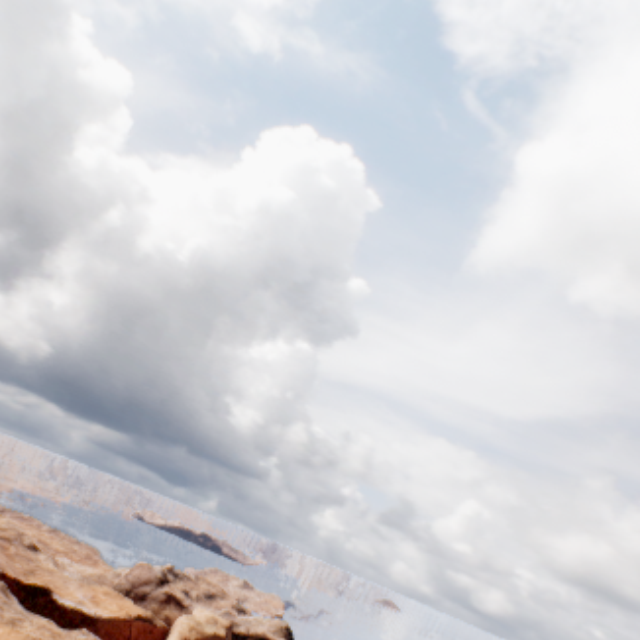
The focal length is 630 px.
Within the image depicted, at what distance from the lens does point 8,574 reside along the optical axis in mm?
53547

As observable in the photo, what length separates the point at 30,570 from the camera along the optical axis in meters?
62.1

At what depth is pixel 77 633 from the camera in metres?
48.0

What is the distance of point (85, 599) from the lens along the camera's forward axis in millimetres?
60010

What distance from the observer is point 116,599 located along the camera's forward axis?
64471 mm

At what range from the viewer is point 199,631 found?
65.9 metres

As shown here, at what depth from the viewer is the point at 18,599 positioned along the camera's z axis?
178ft

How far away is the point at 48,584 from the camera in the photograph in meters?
56.7
